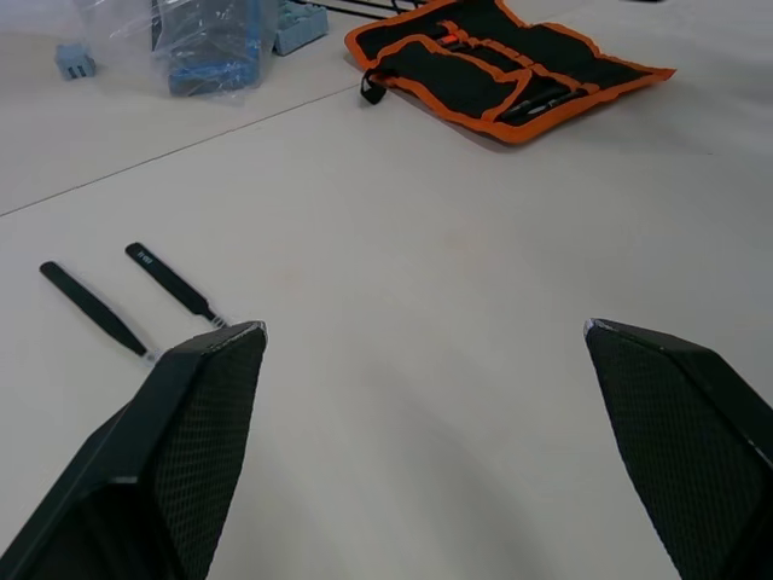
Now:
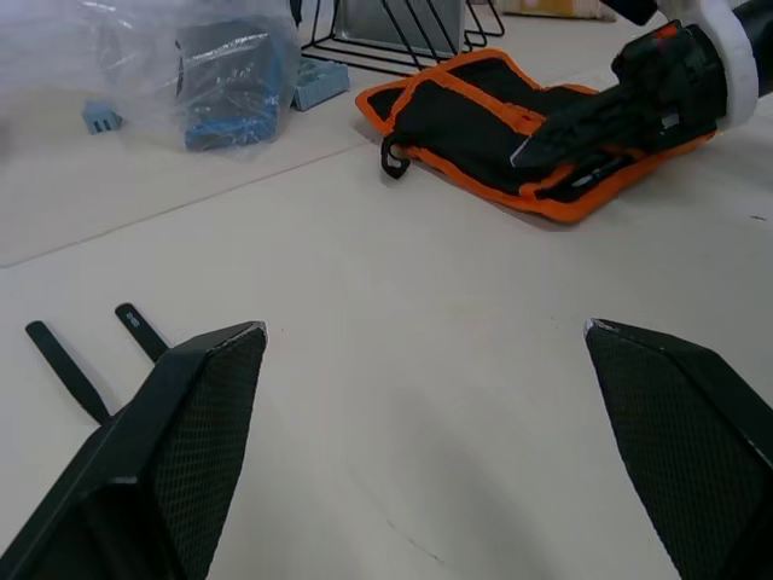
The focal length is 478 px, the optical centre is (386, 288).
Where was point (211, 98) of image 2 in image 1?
[194, 42]
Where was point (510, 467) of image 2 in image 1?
[506, 365]
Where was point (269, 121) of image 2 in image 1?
[253, 65]
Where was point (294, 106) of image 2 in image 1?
[274, 51]
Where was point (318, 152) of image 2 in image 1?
[305, 97]
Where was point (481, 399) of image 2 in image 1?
[478, 312]
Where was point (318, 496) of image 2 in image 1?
[342, 396]
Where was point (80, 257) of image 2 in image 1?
[80, 203]
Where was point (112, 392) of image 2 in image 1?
[138, 323]
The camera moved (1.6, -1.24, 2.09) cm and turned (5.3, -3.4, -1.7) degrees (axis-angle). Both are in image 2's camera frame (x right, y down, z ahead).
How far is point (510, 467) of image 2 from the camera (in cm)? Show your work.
In image 1: (506, 365)
Lens distortion: small
Corrected for the turn = (506, 365) rotated by (-5.3, 3.4, 1.7) degrees = (536, 417)
Shift in y = 417 - 467 = -50 px
Pixels from centre = 417 - 288 = 129 px
Depth = (focal length * move down - pixels from centre * move ahead) / shift = (478 * (-1.24) - 129 * 2.09) / (-50) = (-592.72 - 269.61) / (-50) = -862.33 / (-50) = 17.2 cm
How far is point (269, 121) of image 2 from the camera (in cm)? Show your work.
In image 1: (253, 65)
Lens distortion: small
Corrected for the turn = (253, 65) rotated by (-5.3, 3.4, 1.7) degrees = (293, 116)
Shift in x = 293 - 269 = 24 px
Pixels from centre = 293 - 386 = -93 px
Depth = (focal length * move right - pixels from centre * move ahead) / shift = (478 * 1.6 - (-93) * 2.09) / 24 = (764.8 - (-194.37)) / 24 = 959.17 / 24 = 40.0 cm
